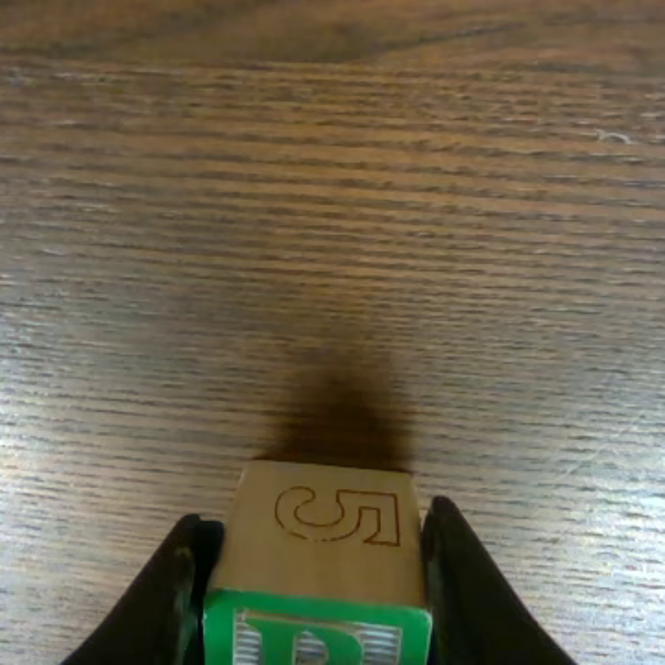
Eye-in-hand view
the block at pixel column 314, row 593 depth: 75 millimetres
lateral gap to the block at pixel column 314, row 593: 3 millimetres right
